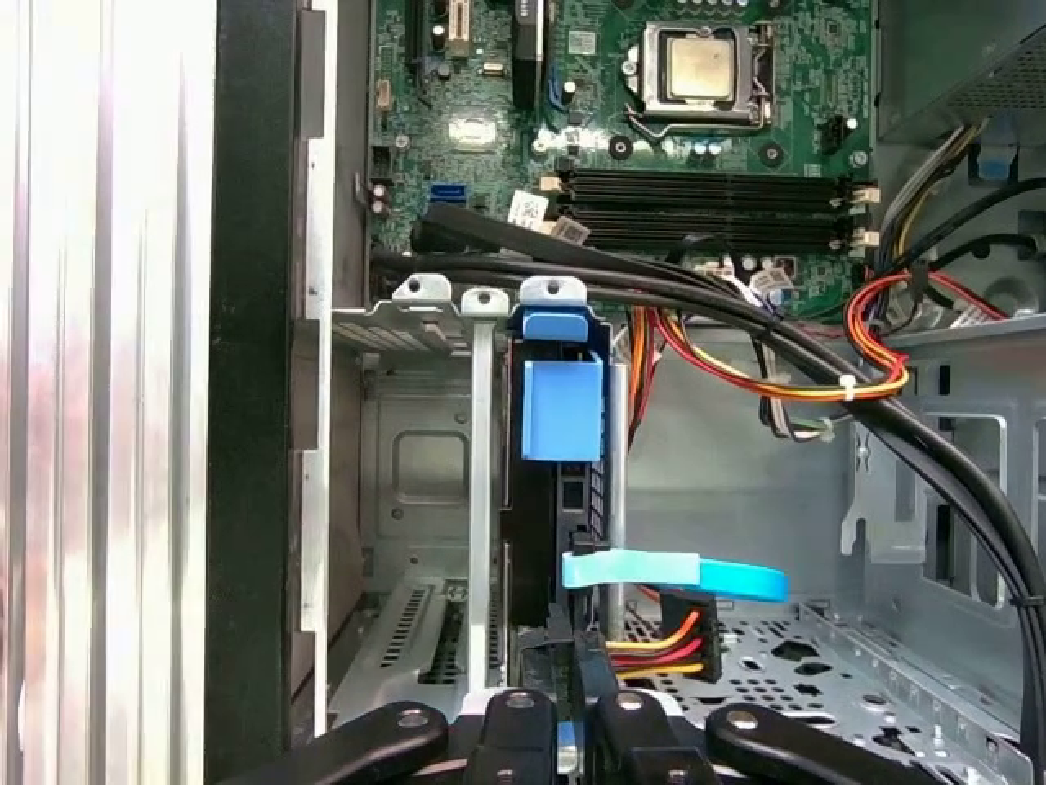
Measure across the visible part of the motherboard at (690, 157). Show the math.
Physical size ≈ 24.1 cm
Endpoints: (371, 157), (868, 157)
Apparent size = 868 - 371 = 497 px
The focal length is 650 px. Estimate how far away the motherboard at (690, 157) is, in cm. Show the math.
Depth = focal length * physical size / apparent size = 650 * 24.1 / 497 = 31.5 cm
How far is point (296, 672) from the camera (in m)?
0.157
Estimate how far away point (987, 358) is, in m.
0.241
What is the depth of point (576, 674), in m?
0.138
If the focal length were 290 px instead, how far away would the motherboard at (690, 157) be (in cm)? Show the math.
Depth = focal length * physical size / apparent size = 290 * 24.1 / 497 = 14.1 cm
